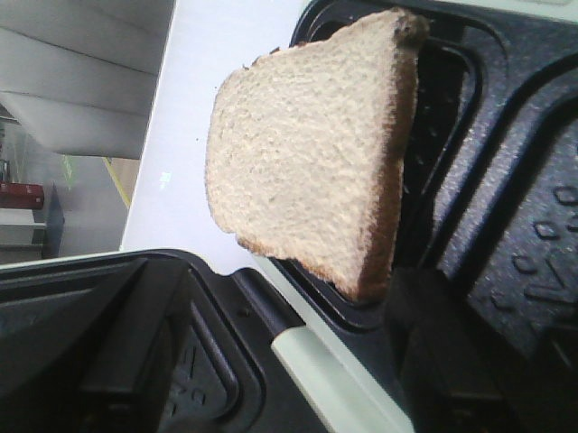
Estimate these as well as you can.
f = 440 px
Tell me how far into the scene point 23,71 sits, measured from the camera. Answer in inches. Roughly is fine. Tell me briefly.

The range from the camera to point 23,71 is 43 in.

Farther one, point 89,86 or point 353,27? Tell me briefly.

Between point 353,27 and point 89,86, the one that lies farther from the camera is point 89,86.

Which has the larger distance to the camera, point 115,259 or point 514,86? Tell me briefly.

Between point 115,259 and point 514,86, the greater distance from the camera belongs to point 115,259.

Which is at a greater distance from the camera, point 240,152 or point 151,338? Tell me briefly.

Between point 240,152 and point 151,338, the more distant from the lens is point 240,152.

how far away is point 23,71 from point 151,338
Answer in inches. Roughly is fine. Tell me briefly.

The straight-line distance between point 151,338 and point 23,71 is 49 in.

